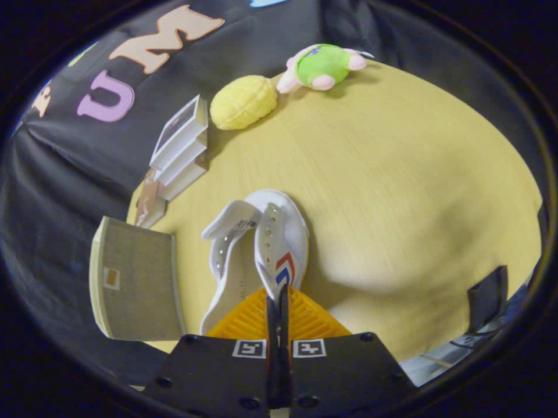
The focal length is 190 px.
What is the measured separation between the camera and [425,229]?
0.528 ft

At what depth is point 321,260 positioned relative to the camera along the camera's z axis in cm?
21.0

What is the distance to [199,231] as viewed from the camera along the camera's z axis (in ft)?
1.149

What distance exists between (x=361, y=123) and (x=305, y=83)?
149 mm

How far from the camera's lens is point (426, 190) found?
171mm

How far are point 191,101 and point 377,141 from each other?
56.9 cm

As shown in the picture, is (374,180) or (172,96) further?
(172,96)

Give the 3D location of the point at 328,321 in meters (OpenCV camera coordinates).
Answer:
(0.030, 0.077, 0.092)

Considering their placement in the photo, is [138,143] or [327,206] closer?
[327,206]

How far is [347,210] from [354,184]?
0.039 metres

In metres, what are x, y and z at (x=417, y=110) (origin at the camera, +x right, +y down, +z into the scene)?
(0.215, -0.181, 0.199)

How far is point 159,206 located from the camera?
45.5 cm

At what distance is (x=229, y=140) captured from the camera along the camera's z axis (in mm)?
427

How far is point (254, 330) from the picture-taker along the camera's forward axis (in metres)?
0.086

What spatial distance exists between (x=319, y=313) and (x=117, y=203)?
1.212 meters

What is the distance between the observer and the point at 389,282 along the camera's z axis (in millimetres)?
163

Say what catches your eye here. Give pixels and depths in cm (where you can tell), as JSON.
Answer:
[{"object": "shoe", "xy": [258, 250]}, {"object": "grey storage box", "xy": [136, 284], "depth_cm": 24.6}, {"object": "yellow desk", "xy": [398, 174], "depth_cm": 19.5}]

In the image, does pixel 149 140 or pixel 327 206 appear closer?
pixel 327 206
